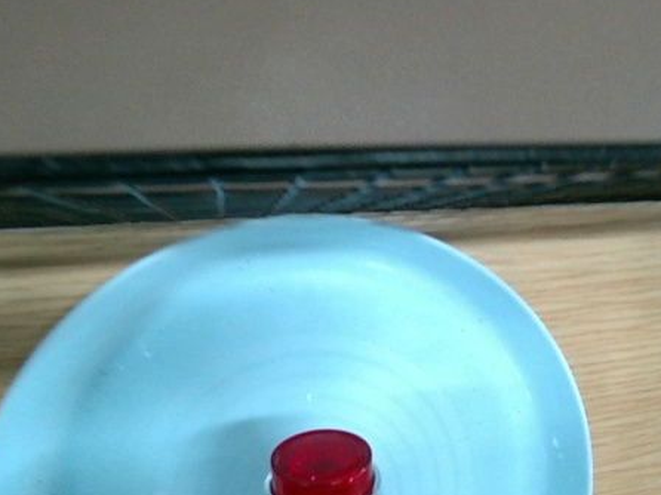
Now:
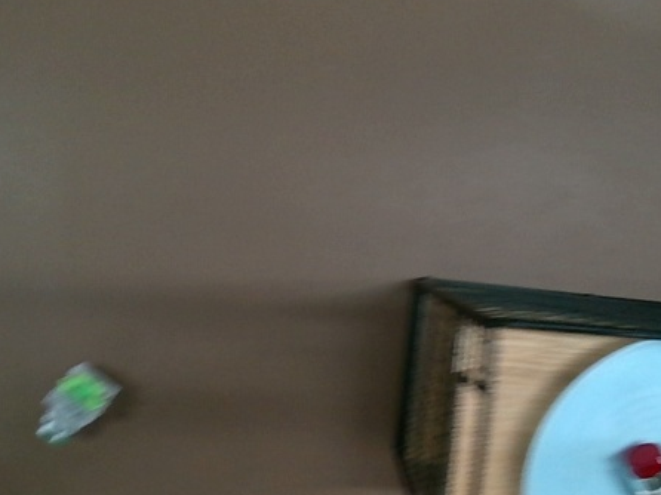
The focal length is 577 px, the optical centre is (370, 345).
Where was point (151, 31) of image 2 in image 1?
out of view
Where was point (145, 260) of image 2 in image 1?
out of view
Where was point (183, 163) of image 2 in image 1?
out of view
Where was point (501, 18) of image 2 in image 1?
out of view
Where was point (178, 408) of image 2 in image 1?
out of view
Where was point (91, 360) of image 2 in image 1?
out of view
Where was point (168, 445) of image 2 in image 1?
out of view
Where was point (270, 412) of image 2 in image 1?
out of view
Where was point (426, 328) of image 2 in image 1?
hidden
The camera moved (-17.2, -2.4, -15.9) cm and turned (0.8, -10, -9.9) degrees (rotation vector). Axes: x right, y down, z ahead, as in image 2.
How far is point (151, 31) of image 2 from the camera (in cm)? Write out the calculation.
In image 1: out of view, so can't triangulate
Depth by eye ~ 44.0 cm
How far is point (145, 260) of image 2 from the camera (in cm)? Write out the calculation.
In image 1: out of view, so can't triangulate
Depth by eye ~ 47.2 cm
